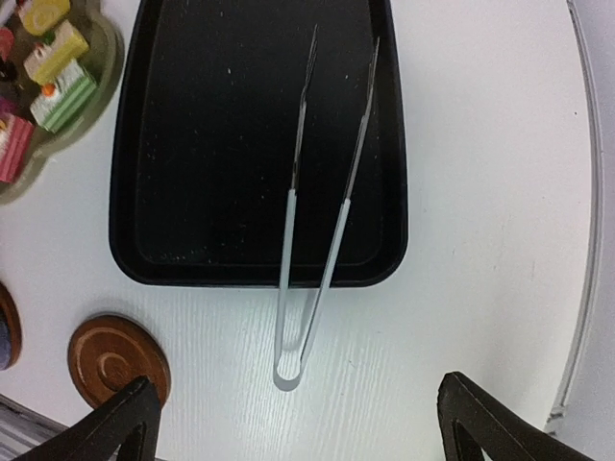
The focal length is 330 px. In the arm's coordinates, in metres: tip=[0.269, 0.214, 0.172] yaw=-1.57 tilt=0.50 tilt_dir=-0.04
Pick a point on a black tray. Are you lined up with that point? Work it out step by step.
Black tray: at (206, 132)
Where the gripper would land: (294, 302)
Offset right in the picture ≈ -0.073 m
Offset up in the picture ≈ 0.145 m
Picture right, in the arm's axes = (cos(yaw), sin(yaw)) = (cos(-1.57), sin(-1.57)) = (0.001, -1.000)
Picture up, in the arm's axes = (-sin(yaw), cos(yaw)) = (1.000, 0.001)
Move = offset right * picture right + offset up * picture up = -0.073 * (0.001, -1.000) + 0.145 * (1.000, 0.001) = (0.145, 0.073) m
Target = tip + move = (0.269, 0.214) + (0.145, 0.073) = (0.414, 0.287) m
Distance to move = sqrt(0.145^2 + 0.073^2) = 0.162 m
Lined up (within 0.02 m)? 0.162 >= 0.02, so no
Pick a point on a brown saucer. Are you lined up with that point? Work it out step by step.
Brown saucer: at (111, 351)
Where the gripper would land: (294, 302)
Offset right in the picture ≈ -0.167 m
Offset up in the picture ≈ -0.047 m
Picture right, in the arm's axes = (cos(yaw), sin(yaw)) = (cos(-1.57), sin(-1.57)) = (0.001, -1.000)
Picture up, in the arm's axes = (-sin(yaw), cos(yaw)) = (1.000, 0.001)
Move = offset right * picture right + offset up * picture up = -0.167 * (0.001, -1.000) + (-0.047) * (1.000, 0.001) = (-0.047, 0.167) m
Target = tip + move = (0.269, 0.214) + (-0.047, 0.167) = (0.222, 0.381) m
Distance to move = sqrt((-0.047)^2 + 0.167^2) = 0.173 m
Lined up (within 0.02 m)? 0.173 >= 0.02, so no
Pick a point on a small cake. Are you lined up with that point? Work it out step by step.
Small cake: at (61, 98)
Where the gripper would land: (294, 302)
Offset right in the picture ≈ -0.207 m
Offset up in the picture ≈ 0.180 m
Picture right, in the arm's axes = (cos(yaw), sin(yaw)) = (cos(-1.57), sin(-1.57)) = (0.001, -1.000)
Picture up, in the arm's axes = (-sin(yaw), cos(yaw)) = (1.000, 0.001)
Move = offset right * picture right + offset up * picture up = -0.207 * (0.001, -1.000) + 0.180 * (1.000, 0.001) = (0.180, 0.207) m
Target = tip + move = (0.269, 0.214) + (0.180, 0.207) = (0.449, 0.421) m
Distance to move = sqrt(0.180^2 + 0.207^2) = 0.274 m
Lined up (within 0.02 m)? 0.274 >= 0.02, so no
